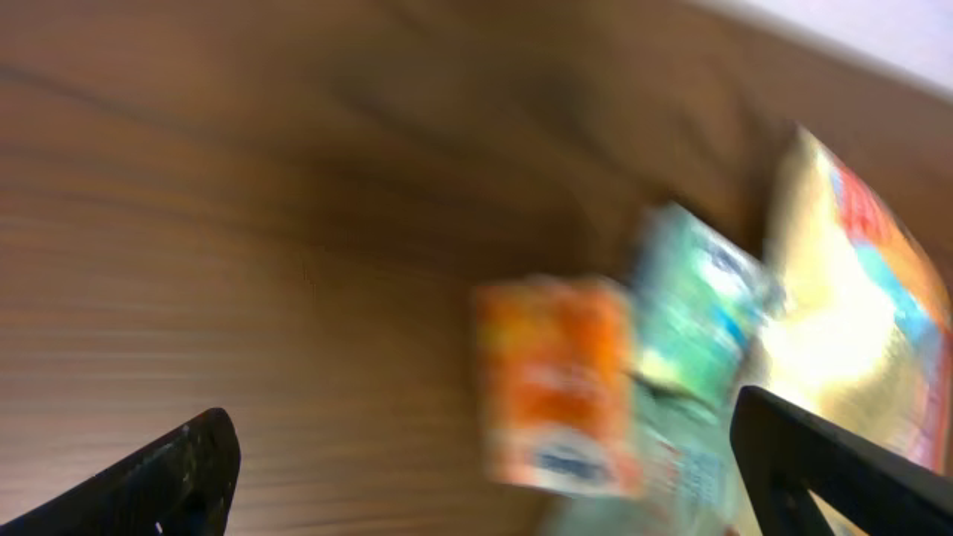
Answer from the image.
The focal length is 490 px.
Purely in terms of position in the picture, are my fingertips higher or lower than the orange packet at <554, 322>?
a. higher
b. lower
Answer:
b. lower
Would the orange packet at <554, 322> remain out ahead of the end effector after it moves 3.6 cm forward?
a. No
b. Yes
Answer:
b. Yes
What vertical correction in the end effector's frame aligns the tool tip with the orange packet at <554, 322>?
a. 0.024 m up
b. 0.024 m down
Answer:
b. 0.024 m down
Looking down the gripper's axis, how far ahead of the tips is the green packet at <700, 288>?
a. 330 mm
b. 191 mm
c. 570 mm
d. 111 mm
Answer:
d. 111 mm
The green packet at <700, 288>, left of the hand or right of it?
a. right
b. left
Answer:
a. right
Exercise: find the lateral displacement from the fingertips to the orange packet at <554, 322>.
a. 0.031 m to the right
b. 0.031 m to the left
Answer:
a. 0.031 m to the right
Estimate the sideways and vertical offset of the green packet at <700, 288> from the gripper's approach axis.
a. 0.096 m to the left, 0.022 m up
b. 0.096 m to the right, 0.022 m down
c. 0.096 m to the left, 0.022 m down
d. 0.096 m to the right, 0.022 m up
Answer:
b. 0.096 m to the right, 0.022 m down
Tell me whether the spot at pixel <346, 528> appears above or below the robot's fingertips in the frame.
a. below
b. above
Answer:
a. below
